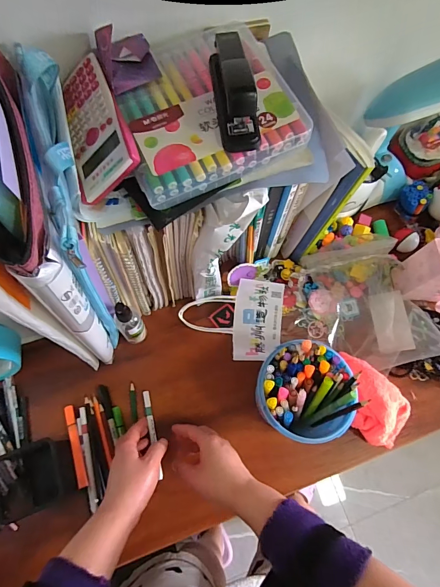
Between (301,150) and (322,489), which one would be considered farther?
(322,489)

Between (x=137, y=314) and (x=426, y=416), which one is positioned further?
(x=426, y=416)

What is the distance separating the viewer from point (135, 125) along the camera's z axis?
1.169ft

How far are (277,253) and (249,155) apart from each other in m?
0.33

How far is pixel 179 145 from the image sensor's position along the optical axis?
34.6 cm

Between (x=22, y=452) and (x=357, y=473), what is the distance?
3.847ft

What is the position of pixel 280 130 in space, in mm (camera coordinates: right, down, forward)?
(62, -168, 356)

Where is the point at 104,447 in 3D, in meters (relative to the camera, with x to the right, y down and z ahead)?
(-0.176, 0.234, 0.519)

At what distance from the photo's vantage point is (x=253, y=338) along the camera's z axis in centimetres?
56.2

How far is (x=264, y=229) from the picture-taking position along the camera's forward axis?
56.0 centimetres

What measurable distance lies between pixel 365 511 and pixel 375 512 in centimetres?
3.7

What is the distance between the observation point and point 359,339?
608 mm

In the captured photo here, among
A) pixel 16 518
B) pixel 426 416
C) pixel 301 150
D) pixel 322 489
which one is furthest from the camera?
pixel 322 489

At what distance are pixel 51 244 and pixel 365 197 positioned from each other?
1.833ft

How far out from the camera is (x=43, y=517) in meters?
0.50

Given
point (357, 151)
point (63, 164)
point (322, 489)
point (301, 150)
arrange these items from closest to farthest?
point (63, 164), point (301, 150), point (357, 151), point (322, 489)

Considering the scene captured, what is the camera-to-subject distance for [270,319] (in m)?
0.56

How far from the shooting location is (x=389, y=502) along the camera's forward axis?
1.24 meters

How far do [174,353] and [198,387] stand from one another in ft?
0.24

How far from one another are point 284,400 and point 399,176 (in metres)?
0.52

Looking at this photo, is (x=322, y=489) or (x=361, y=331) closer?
(x=361, y=331)

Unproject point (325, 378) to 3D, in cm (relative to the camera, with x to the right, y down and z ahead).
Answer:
(14.3, 11.5, 46.5)

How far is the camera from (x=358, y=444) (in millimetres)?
554
